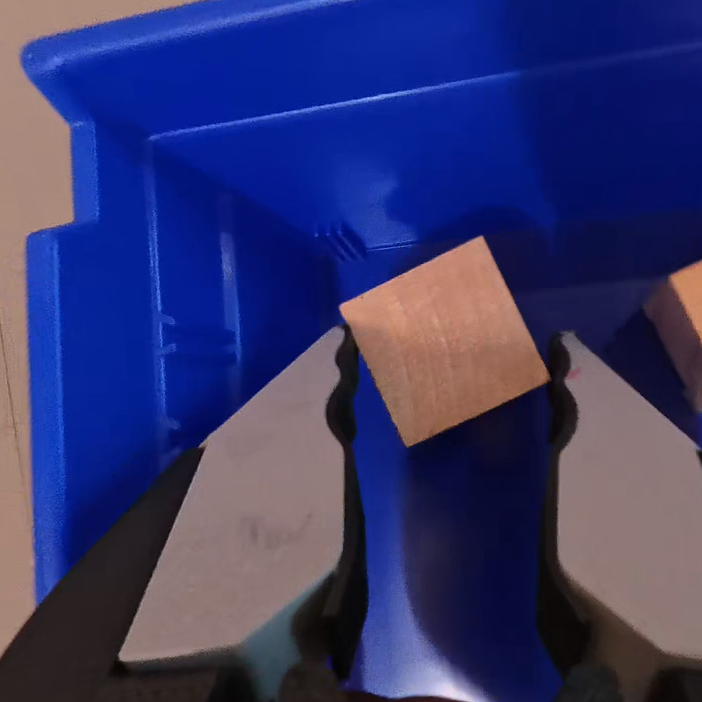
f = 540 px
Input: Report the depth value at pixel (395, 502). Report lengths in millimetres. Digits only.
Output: 184
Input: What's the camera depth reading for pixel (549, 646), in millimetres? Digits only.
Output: 72
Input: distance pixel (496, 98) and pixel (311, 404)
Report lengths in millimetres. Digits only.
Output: 78
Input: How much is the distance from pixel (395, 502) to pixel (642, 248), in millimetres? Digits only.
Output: 119
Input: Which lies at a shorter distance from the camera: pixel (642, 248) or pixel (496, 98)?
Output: pixel (496, 98)
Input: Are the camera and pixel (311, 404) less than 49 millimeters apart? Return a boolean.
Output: False
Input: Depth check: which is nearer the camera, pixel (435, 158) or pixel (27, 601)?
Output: pixel (435, 158)
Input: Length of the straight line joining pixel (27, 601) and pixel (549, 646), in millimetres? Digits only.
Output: 224
